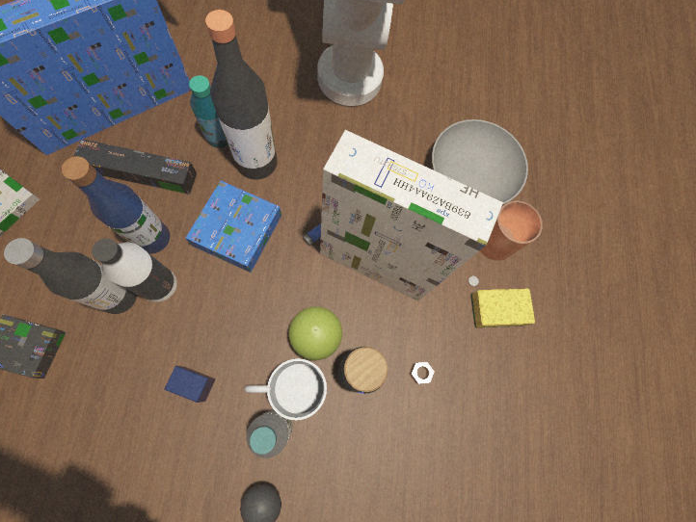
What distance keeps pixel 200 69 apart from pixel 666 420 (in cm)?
104.7

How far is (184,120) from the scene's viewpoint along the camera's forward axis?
0.769 metres

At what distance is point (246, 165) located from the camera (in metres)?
0.698

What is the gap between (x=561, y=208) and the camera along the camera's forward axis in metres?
0.775

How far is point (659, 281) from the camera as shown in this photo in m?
0.746

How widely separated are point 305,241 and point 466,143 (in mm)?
363

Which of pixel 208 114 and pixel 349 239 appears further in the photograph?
pixel 208 114

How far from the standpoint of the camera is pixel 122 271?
1.745ft

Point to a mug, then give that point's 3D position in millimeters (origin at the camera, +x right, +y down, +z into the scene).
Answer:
[294, 389], at (-84, 203, 639)

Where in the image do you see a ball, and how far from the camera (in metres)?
(260, 507), 0.542 metres

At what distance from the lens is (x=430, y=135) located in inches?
31.52

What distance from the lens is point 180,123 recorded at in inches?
30.17

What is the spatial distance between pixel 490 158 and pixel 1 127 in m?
0.894

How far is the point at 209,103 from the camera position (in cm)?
65.7

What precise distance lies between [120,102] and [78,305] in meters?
0.358

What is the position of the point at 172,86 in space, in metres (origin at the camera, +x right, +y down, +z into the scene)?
(-0.321, -0.319, 0.755)

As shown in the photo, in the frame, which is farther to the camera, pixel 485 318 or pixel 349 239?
pixel 485 318

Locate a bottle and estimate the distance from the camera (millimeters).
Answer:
[70, 275], 508 millimeters

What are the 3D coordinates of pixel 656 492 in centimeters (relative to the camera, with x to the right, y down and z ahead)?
(49.1, 36.9, 63.8)
